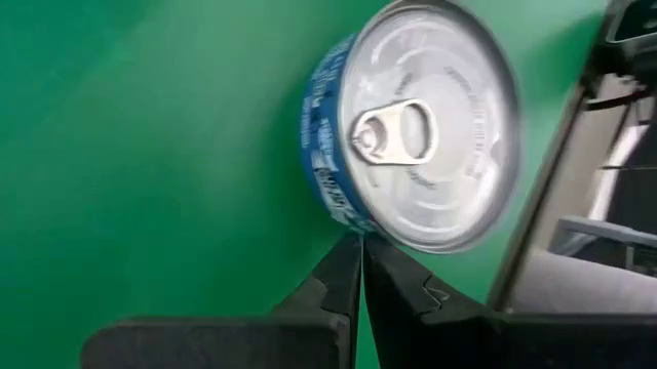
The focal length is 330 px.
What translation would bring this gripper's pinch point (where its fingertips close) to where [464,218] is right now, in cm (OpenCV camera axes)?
(3.6, -0.8, 0.4)

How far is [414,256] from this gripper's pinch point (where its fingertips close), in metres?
0.047

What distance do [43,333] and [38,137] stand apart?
1.98 inches

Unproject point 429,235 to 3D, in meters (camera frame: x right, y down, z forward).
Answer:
(0.031, 0.015, 0.106)

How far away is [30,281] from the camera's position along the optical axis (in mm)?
83

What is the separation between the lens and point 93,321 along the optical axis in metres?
0.090

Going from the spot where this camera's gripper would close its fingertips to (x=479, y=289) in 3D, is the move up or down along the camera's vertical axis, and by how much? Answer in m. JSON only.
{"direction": "down", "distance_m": 0.033}

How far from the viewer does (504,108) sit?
120 millimetres

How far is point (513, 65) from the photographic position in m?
0.180

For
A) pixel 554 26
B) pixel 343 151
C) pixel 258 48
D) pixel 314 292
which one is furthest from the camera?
pixel 554 26

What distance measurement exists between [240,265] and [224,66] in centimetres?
6.5

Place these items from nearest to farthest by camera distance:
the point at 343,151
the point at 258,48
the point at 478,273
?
the point at 343,151 → the point at 258,48 → the point at 478,273

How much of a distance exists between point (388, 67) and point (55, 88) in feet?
0.297

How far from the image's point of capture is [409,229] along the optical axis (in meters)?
0.102

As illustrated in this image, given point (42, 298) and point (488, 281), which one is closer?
point (42, 298)

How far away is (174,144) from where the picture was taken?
0.099 meters

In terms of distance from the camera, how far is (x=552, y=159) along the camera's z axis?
0.201 m

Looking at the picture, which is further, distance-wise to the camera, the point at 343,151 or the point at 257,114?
the point at 257,114

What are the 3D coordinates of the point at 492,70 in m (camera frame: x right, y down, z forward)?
(0.057, -0.042, 0.117)

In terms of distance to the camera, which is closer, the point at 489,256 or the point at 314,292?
the point at 314,292

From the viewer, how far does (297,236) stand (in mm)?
119

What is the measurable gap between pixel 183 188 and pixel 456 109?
0.092 metres

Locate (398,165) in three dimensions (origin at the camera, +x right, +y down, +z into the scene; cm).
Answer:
(2.1, -0.7, 10.2)

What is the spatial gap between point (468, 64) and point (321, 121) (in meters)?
0.058

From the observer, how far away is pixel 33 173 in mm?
83

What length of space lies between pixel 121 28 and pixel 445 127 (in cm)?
10.1

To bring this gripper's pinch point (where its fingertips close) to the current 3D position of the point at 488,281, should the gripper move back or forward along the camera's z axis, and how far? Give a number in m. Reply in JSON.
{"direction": "forward", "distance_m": 0.062}
